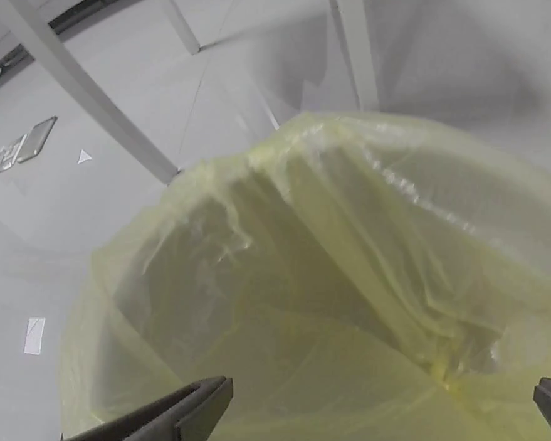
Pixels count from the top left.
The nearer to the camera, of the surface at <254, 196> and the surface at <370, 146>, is the surface at <370, 146>.
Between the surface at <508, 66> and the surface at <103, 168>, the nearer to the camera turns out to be the surface at <508, 66>.
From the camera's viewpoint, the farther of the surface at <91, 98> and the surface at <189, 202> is the surface at <91, 98>.
